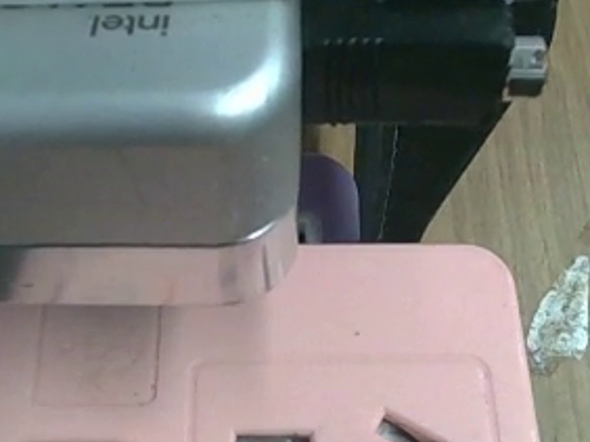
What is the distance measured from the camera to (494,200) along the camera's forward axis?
0.20m

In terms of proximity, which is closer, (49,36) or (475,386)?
(49,36)

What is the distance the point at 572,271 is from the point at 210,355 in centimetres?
13.5

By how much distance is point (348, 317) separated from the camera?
88mm

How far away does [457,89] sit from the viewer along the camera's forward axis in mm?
69

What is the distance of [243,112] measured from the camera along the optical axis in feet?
0.19

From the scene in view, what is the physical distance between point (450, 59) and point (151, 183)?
2.7cm

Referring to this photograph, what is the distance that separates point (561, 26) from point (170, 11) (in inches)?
7.52

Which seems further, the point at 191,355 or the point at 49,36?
the point at 191,355

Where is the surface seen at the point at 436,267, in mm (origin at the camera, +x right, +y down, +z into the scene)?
(15, 5, 91)

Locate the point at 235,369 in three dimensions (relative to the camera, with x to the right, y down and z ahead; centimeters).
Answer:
(-0.6, 1.5, 8.5)

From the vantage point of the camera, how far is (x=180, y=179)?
0.197 ft

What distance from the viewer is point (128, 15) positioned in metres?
0.06

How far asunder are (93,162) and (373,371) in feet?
0.13

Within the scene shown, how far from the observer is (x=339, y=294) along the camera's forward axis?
3.53 inches

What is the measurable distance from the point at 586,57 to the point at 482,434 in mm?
167

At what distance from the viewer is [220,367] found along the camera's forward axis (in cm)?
8.5

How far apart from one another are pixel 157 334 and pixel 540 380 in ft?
0.41

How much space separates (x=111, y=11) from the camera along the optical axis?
60mm

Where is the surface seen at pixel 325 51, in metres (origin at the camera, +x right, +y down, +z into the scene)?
(0.002, -0.014, 0.067)

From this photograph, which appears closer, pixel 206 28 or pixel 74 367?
pixel 206 28
